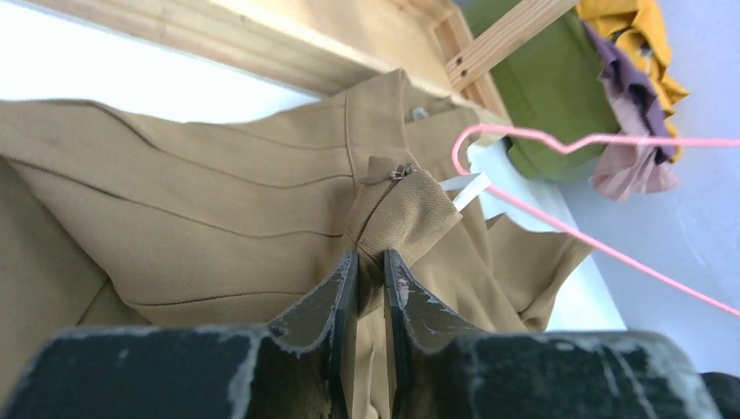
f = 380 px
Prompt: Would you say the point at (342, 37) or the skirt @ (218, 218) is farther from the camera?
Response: point at (342, 37)

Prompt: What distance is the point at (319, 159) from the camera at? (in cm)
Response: 25.9

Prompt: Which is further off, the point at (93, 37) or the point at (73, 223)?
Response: point at (93, 37)

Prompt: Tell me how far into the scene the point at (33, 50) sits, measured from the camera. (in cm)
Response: 20.2

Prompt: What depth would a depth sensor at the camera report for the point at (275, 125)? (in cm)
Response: 25.9

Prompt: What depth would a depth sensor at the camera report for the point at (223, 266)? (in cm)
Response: 18.0

